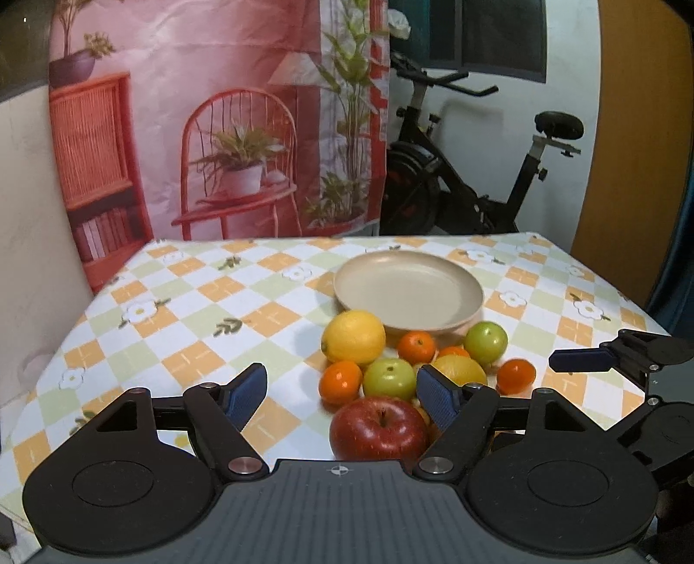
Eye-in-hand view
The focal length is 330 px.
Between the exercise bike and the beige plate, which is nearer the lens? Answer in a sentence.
Between the beige plate and the exercise bike, the one more in the foreground is the beige plate.
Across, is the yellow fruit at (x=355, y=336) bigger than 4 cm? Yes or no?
yes
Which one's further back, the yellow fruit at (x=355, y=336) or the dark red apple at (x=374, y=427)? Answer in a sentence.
Of the yellow fruit at (x=355, y=336) and the dark red apple at (x=374, y=427), the one sitting further away is the yellow fruit.
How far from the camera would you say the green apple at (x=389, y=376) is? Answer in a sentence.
The green apple at (x=389, y=376) lies at roughly 26.0 cm from the camera.
